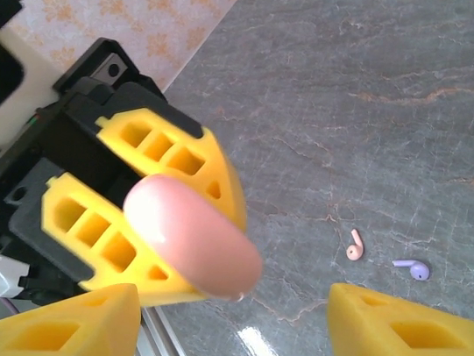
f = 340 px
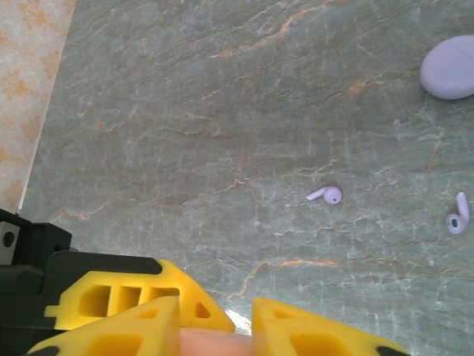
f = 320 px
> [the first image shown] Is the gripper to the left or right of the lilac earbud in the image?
left
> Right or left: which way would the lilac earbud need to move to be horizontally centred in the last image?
left
